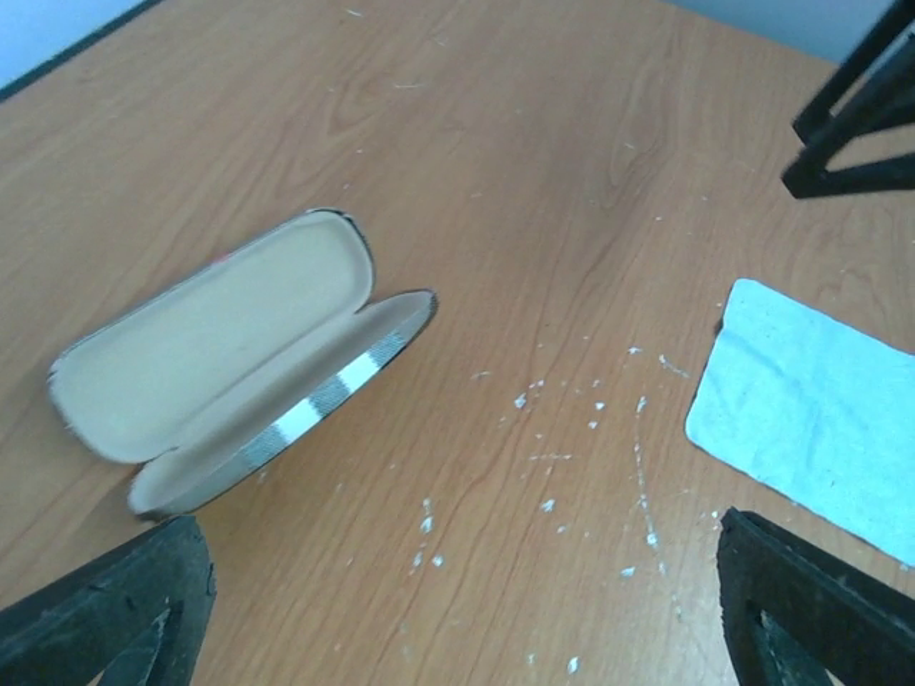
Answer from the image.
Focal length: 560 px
I need to move sideways to line up with the light-blue cloth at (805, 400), and the move is 20cm right.
Along where the gripper points, the separation between its tips and the light-blue cloth is 21cm.
